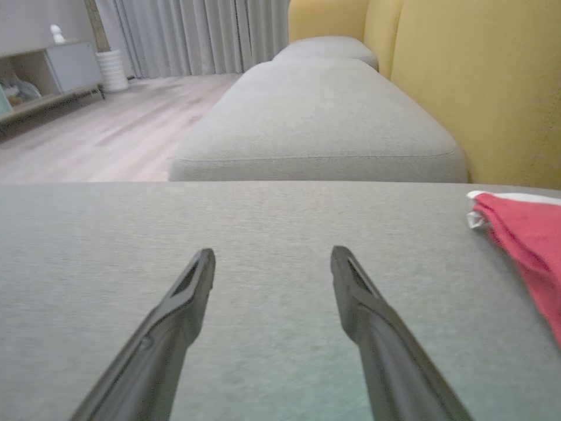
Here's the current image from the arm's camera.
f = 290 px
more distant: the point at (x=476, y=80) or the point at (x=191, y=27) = The point at (x=191, y=27).
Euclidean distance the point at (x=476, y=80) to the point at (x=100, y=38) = 3.4 meters.
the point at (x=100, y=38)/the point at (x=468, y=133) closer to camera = The point at (x=468, y=133).
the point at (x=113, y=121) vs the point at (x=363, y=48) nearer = The point at (x=363, y=48).
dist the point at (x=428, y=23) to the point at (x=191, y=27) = 3.1 meters.
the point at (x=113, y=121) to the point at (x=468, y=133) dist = 2.2 meters.
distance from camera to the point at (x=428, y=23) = 0.9 meters.
